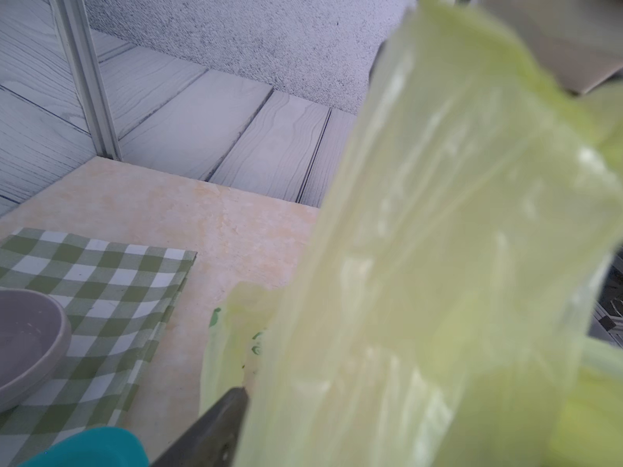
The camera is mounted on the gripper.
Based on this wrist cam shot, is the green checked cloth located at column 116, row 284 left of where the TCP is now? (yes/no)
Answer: yes
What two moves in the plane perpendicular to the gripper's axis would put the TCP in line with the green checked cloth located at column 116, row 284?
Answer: left: 0.31 metres / down: 0.11 metres
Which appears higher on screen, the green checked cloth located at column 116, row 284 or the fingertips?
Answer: the green checked cloth located at column 116, row 284
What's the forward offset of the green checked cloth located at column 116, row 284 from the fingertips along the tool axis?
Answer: 0.22 metres
